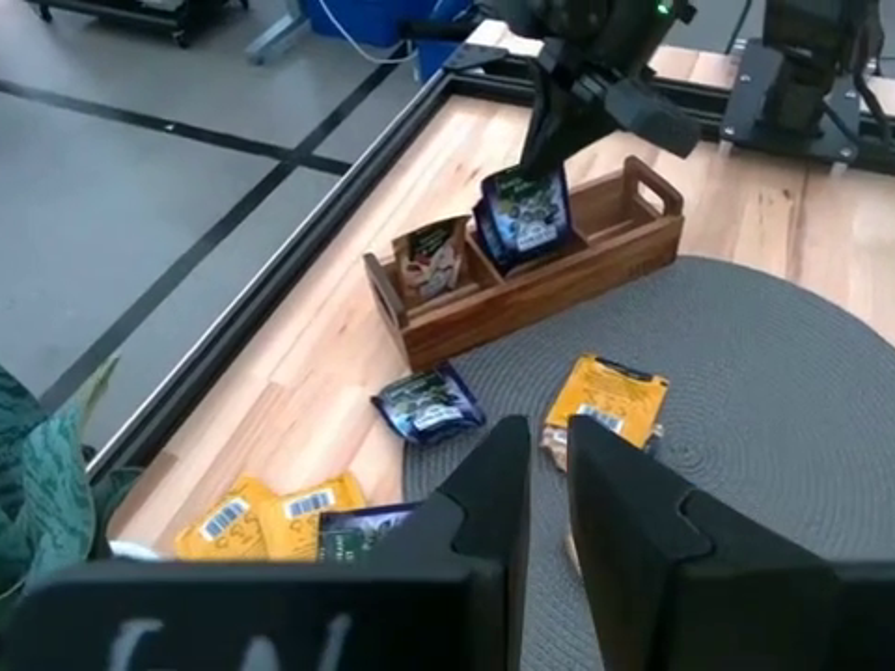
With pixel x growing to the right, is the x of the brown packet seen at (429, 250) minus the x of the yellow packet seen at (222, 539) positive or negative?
positive

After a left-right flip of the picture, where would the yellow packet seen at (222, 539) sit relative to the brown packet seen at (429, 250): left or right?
right

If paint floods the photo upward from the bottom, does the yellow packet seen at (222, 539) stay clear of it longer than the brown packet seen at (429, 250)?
no

